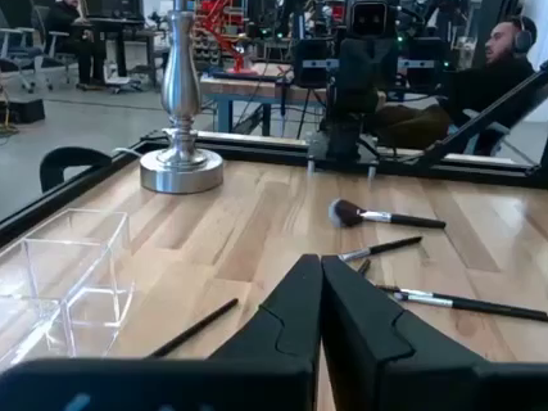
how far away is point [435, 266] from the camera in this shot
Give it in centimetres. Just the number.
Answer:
45.2
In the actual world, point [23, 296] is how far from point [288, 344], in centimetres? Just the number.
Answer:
39.2
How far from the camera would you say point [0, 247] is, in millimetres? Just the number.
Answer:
455
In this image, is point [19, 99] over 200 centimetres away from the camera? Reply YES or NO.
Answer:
YES
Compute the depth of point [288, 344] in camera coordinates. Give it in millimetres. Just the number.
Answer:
61
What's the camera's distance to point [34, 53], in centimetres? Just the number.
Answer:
491.8
